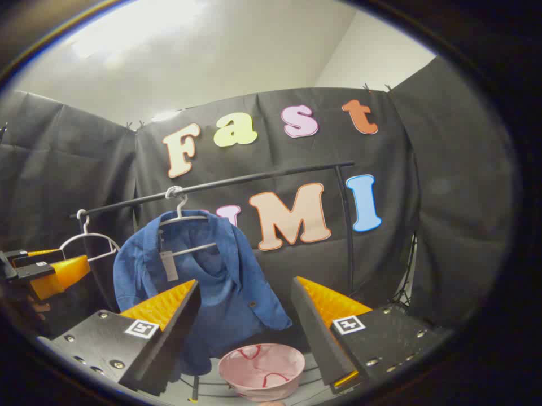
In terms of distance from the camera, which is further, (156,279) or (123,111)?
(123,111)

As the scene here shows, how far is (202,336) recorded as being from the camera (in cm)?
41.4

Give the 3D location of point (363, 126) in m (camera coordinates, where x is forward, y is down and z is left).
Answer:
(0.868, -0.501, -0.562)

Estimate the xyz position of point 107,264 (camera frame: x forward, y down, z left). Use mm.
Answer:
(587, 366, 827)

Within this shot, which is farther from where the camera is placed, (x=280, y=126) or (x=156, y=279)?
(x=280, y=126)

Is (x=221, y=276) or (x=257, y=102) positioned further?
(x=257, y=102)

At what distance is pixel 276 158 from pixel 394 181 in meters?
0.672

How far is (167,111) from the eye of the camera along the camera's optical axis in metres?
1.013

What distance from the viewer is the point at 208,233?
0.488 meters

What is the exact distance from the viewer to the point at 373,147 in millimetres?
847

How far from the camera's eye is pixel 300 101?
92.9 cm

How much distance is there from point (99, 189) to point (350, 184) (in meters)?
1.327

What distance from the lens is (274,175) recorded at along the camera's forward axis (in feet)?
1.617

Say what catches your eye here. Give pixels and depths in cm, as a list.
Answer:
- blue shirt (215, 282): 47.6 cm
- upright post (349, 232): 47.9 cm

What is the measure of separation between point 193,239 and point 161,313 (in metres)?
0.435

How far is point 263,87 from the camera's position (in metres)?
1.013

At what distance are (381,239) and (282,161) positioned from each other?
690 millimetres

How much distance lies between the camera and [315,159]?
880mm
